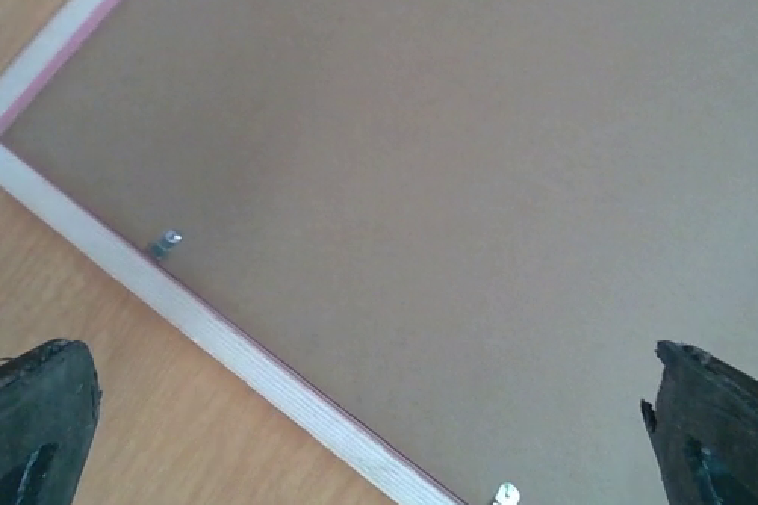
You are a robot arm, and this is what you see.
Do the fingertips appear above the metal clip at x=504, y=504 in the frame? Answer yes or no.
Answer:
Yes.
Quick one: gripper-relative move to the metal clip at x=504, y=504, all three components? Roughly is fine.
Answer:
Right: 6 centimeters / down: 18 centimeters / forward: 10 centimeters.
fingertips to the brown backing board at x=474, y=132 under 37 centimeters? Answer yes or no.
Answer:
Yes.
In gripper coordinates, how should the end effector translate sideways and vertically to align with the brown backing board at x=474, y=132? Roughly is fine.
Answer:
Right: 5 centimeters / down: 4 centimeters.
